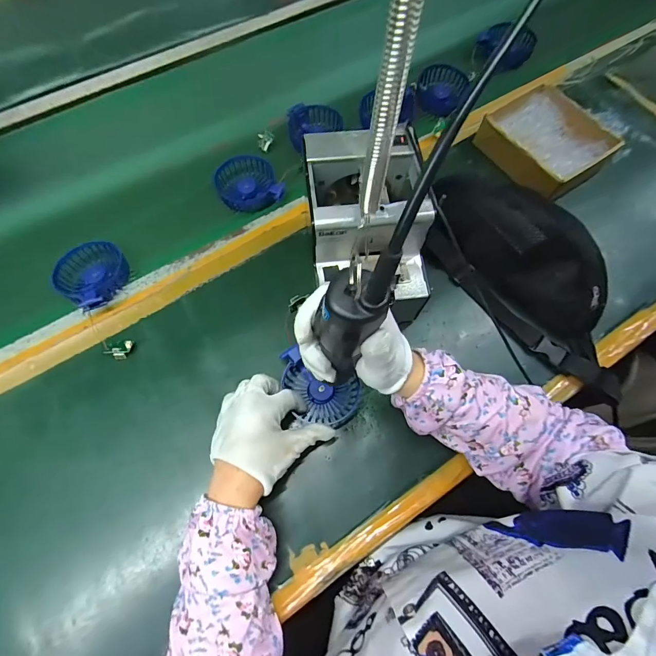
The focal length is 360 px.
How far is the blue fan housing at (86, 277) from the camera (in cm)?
48.0
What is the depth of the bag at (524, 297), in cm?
45.6
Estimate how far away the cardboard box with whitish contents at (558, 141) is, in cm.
53.0
